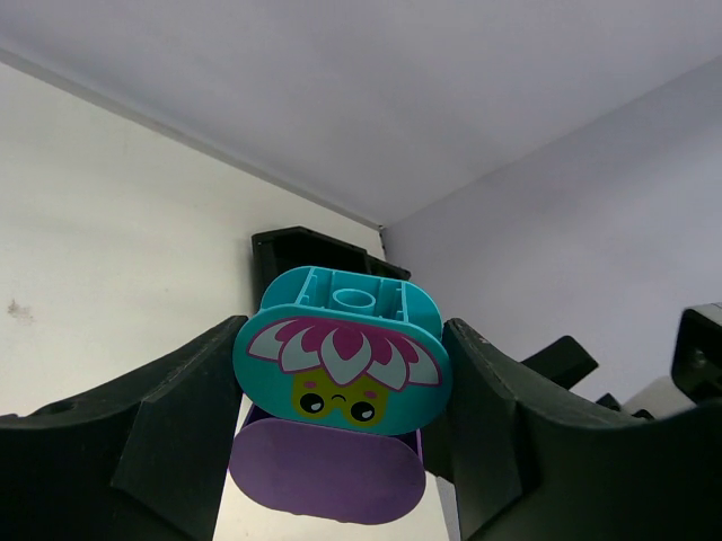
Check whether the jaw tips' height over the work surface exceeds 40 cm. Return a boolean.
false

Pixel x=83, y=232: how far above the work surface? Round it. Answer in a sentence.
It's 0 cm up.

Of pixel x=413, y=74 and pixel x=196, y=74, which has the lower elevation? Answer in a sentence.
Pixel x=196, y=74 is lower.

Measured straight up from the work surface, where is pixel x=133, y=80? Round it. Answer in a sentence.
It's 2 cm up.

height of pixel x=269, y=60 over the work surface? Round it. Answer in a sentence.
Its height is 15 cm.

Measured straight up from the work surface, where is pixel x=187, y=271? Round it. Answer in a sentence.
It's 0 cm up.

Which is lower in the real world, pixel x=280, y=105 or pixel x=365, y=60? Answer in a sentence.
It's pixel x=280, y=105.

